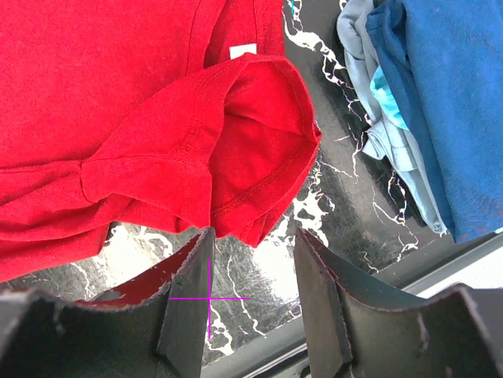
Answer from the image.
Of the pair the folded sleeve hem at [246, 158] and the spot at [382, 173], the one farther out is the spot at [382, 173].
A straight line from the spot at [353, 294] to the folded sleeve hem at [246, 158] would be 0.20 metres long.
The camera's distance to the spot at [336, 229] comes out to 0.31 metres.
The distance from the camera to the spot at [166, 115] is 0.22 metres.
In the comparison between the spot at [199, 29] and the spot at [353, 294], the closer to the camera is the spot at [353, 294].
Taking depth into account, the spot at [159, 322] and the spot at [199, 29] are 0.26 metres apart.
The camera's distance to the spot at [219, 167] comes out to 0.26 metres.
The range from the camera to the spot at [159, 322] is 0.07 metres.
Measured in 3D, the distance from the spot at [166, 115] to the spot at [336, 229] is 0.19 metres.
